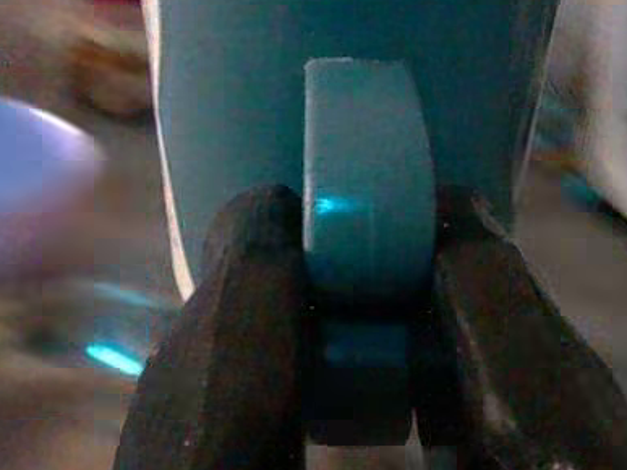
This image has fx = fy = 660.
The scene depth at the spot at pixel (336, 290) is 7 centimeters.
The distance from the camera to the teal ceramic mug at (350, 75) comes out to 9 centimeters.
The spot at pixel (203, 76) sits 10 centimeters from the camera.
